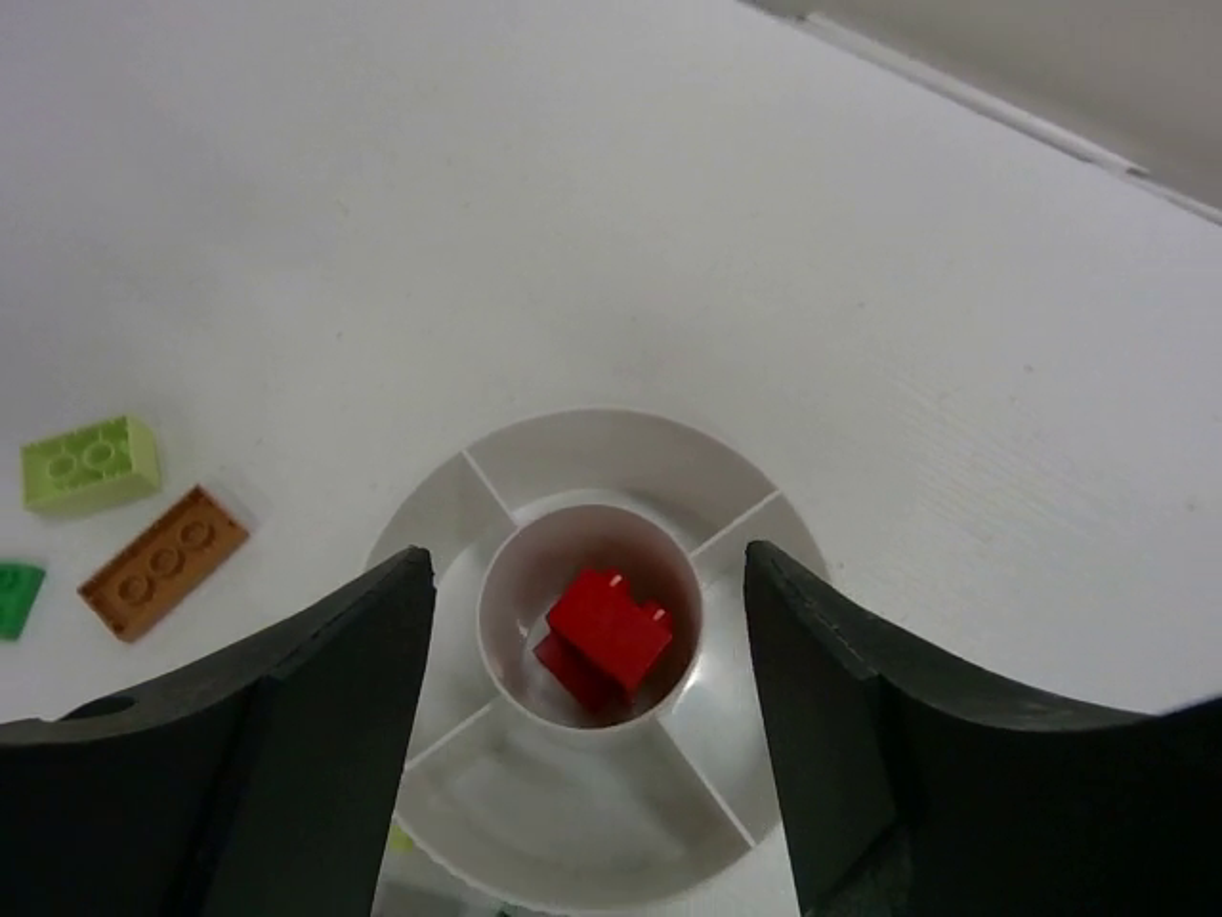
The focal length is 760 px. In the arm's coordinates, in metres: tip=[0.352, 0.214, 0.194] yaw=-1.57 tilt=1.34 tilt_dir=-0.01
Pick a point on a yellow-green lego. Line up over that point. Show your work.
Yellow-green lego: pixel (100, 467)
Going straight down, the gripper lands at: (595, 639)
Error right in the picture ≈ -0.216 m
Error up in the picture ≈ 0.098 m
Picture right, in the arm's axes = (cos(yaw), sin(yaw)) = (cos(-1.57), sin(-1.57)) = (0.001, -1.000)
Picture up, in the arm's axes = (-sin(yaw), cos(yaw)) = (1.000, 0.001)
Move = error right × picture right + error up × picture up = -0.216 × (0.001, -1.000) + 0.098 × (1.000, 0.001) = (0.098, 0.216) m
New position = tip + move = (0.352, 0.214) + (0.098, 0.216) = (0.450, 0.430) m
Length of the move = √(0.098² + 0.216²) = 0.237 m
Lined up already (within 0.02 m)? 0.237 ≥ 0.02, so no
